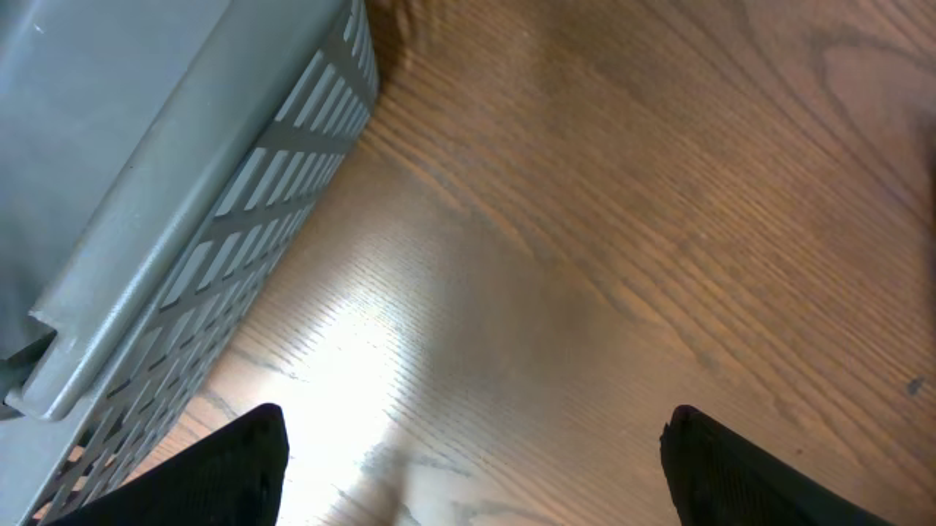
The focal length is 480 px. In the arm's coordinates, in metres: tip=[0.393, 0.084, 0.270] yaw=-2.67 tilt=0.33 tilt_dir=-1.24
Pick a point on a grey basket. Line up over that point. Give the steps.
Grey basket: pixel (255, 130)
Where the gripper would land: (452, 258)
Offset right in the image ≈ -0.050 m
Offset up in the image ≈ 0.063 m
Image right, in the arm's axes = (cos(yaw), sin(yaw)) = (cos(-2.67), sin(-2.67)) = (-0.891, -0.454)
Image up, in the arm's axes = (-sin(yaw), cos(yaw)) = (0.454, -0.891)
Move = offset right · image right + offset up · image up = -0.050 · (-0.891, -0.454) + 0.063 · (0.454, -0.891) = (0.073, -0.033) m
Goal = tip + move = (0.393, 0.084) + (0.073, -0.033) = (0.466, 0.051) m
Length of the move = √(0.073² + (-0.033)²) = 0.080 m
Already lined up (within 0.02 m)? 0.080 ≥ 0.02, so no
